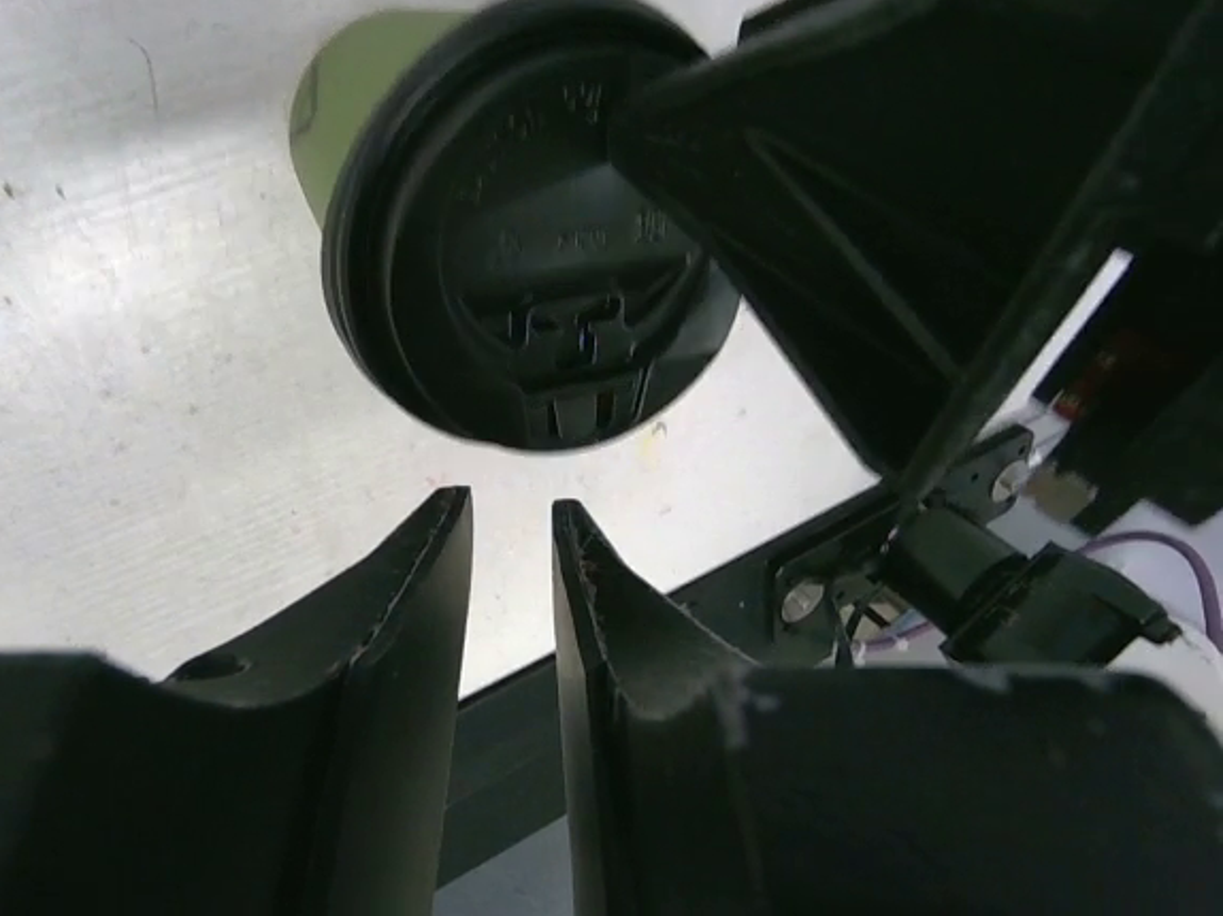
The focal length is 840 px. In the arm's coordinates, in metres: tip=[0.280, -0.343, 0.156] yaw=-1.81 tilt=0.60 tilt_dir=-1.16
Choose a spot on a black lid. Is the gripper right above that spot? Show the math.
Black lid: at (520, 299)
Going straight down, the gripper lands at: (306, 262)
Error right in the picture: about 0.013 m
Error up in the picture: about 0.030 m, ignoring height (the point only appears below the landing spot because of the viewpoint)
Picture right, in the arm's axes = (cos(yaw), sin(yaw)) = (cos(-1.81), sin(-1.81)) = (-0.237, -0.972)
Picture up, in the arm's axes = (-sin(yaw), cos(yaw)) = (0.972, -0.237)
Move = error right * picture right + error up * picture up = 0.013 * (-0.237, -0.972) + 0.030 * (0.972, -0.237) = (0.026, -0.020) m
Target = tip + move = (0.280, -0.343) + (0.026, -0.020) = (0.306, -0.363) m
Distance to move = sqrt(0.026^2 + (-0.020)^2) = 0.033 m
Lined up (within 0.02 m)? 0.033 >= 0.02, so no
